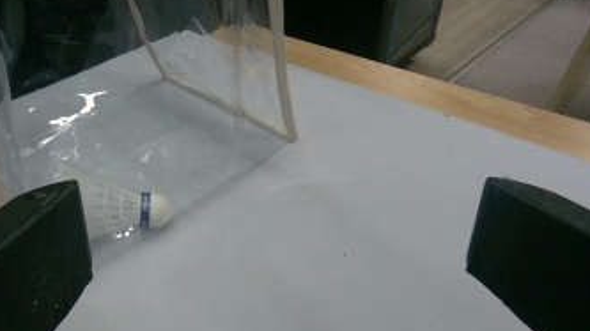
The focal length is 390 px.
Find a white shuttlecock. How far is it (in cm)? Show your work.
Position in the image: (123, 211)
Edge pixels: (98, 236), (116, 185)
Size in the image = √((116 - 98)² + (236 - 185)²) = 54 px
Actual size ≈ 4.1 cm
Depth = focal length · actual size / size in the image = 390 · 4.1 / 54 = 29.6 cm
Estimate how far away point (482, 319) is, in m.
0.221
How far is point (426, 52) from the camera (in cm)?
203.5
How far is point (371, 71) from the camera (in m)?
0.483
